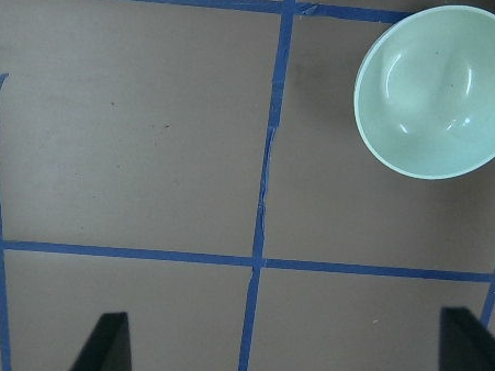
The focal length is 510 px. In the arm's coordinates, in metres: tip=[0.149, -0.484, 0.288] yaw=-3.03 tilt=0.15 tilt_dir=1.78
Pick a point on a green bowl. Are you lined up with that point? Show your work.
Green bowl: at (442, 93)
Spot straight below the gripper: (252, 115)
Gap right in the image ≈ 0.163 m
Gap up in the image ≈ 0.018 m
Image right, in the arm's axes = (cos(yaw), sin(yaw)) = (cos(-3.03), sin(-3.03)) = (-0.994, -0.111)
Image up, in the arm's axes = (-sin(yaw), cos(yaw)) = (0.111, -0.994)
Move = gap right · image right + gap up · image up = 0.163 · (-0.994, -0.111) + 0.018 · (0.111, -0.994) = (-0.160, -0.036) m
New position = tip + move = (0.149, -0.484) + (-0.160, -0.036) = (-0.011, -0.520) m
Length of the move = √((-0.160)² + (-0.036)²) = 0.164 m
Lined up (within 0.02 m)? 0.164 ≥ 0.02, so no
